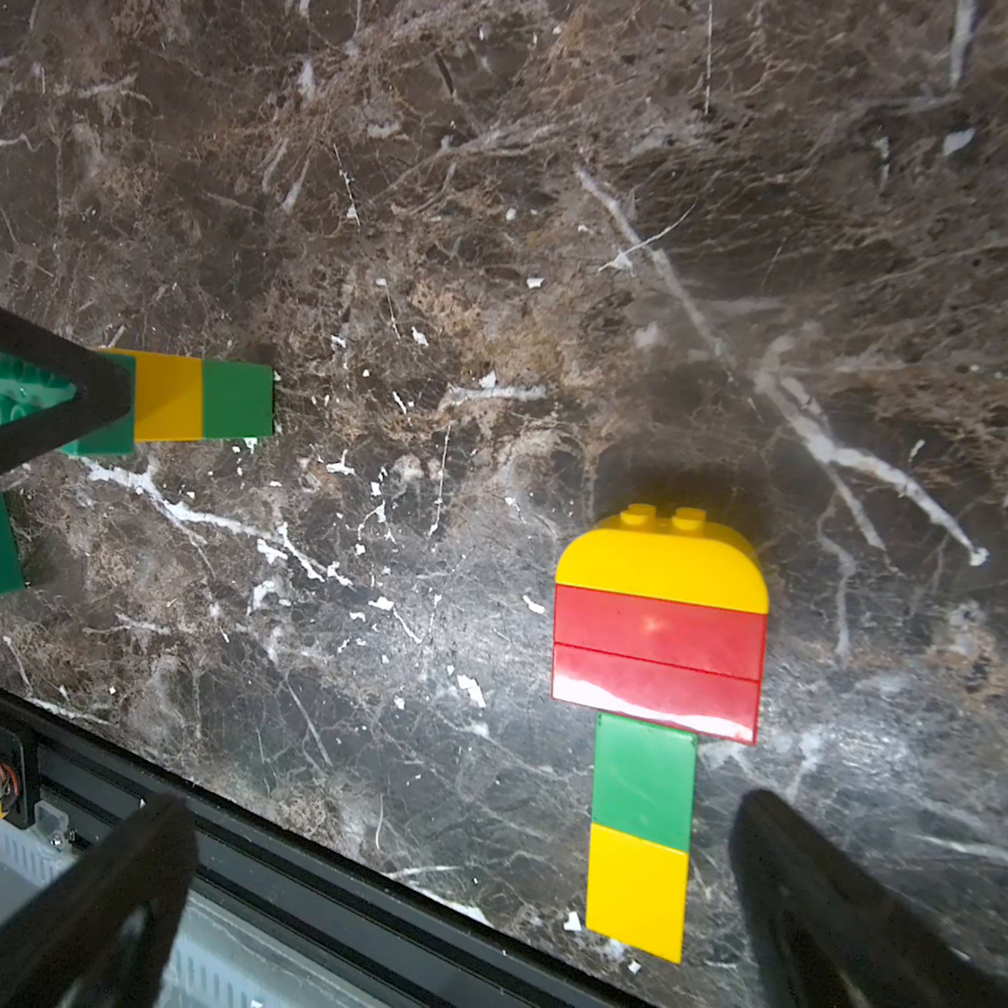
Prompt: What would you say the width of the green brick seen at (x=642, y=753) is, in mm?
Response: Looks like 31 millimeters.

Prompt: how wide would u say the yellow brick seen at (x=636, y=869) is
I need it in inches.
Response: Looks like 1.3 inches.

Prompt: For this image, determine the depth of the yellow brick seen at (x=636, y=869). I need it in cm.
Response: Roughly 19.0 centimeters.

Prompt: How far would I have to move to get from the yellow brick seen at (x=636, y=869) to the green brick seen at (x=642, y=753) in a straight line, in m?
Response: Close to 0.039 meters.

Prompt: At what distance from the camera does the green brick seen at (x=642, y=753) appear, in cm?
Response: Estimated at 18.5 centimeters.

